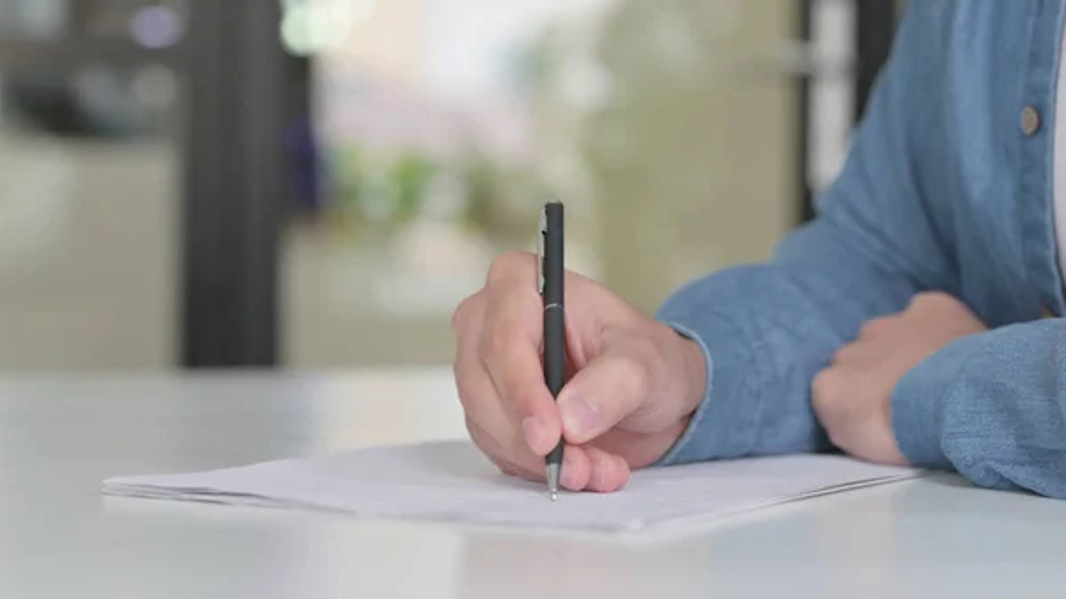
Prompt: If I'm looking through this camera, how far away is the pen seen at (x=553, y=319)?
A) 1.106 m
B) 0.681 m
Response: A)

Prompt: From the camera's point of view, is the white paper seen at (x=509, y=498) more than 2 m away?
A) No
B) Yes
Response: A)

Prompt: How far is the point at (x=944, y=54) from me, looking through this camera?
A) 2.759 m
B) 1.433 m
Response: B)

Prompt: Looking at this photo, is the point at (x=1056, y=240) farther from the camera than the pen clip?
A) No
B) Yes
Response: B)

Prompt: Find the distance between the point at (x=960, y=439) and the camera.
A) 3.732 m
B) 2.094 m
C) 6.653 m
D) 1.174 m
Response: D)

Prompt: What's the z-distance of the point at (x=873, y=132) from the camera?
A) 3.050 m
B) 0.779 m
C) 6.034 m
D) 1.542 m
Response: D)

